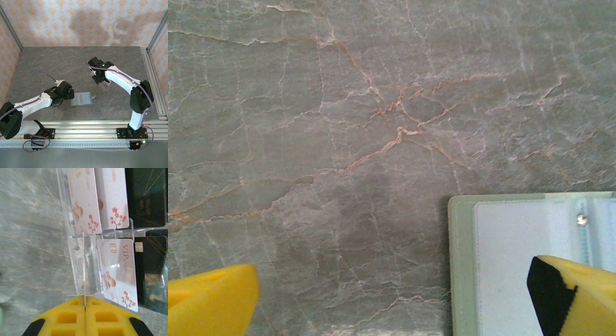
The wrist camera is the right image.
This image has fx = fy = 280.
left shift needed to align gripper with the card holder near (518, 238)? no
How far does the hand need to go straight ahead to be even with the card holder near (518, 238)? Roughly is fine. 54mm
